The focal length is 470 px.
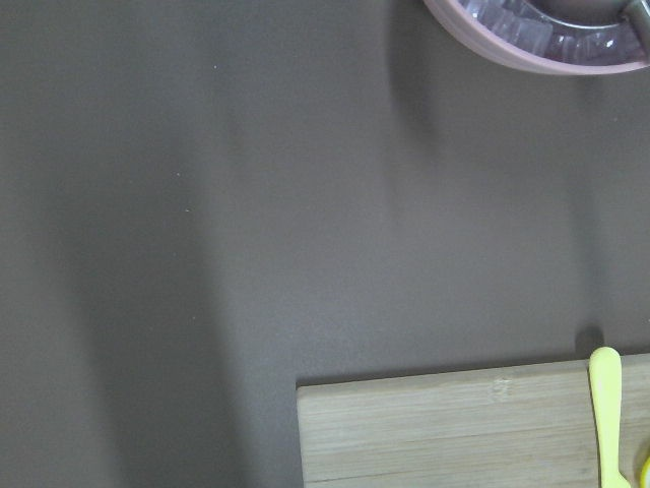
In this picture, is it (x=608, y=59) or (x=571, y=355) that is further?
(x=571, y=355)

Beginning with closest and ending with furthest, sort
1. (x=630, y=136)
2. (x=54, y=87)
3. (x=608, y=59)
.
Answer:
(x=608, y=59) < (x=54, y=87) < (x=630, y=136)

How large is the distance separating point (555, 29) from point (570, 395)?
24.8 cm

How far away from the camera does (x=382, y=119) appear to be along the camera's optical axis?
1.044 ft

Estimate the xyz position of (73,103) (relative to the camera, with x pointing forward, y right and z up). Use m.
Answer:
(0.308, -0.166, 0.091)

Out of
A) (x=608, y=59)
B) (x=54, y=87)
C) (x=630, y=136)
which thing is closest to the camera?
(x=608, y=59)

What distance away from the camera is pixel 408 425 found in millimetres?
335

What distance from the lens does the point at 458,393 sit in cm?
33.5

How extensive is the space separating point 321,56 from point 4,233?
0.800 feet

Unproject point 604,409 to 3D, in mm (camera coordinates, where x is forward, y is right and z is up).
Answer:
(337, 201, -120)

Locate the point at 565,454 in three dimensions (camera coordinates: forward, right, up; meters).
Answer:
(0.344, 0.175, -0.156)

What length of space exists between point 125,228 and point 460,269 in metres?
0.234

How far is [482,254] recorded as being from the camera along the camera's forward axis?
1.094 feet

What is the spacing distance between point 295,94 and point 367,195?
0.084 m

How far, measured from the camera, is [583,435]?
342mm

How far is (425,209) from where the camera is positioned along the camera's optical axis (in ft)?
1.074

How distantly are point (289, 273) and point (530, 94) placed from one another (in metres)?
0.206

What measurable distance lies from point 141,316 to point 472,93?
27.5cm

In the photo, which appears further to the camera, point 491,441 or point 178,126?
point 491,441

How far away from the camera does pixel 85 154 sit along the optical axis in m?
0.312

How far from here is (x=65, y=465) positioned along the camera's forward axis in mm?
337

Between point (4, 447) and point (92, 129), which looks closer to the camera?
point (92, 129)

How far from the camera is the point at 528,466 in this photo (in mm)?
344
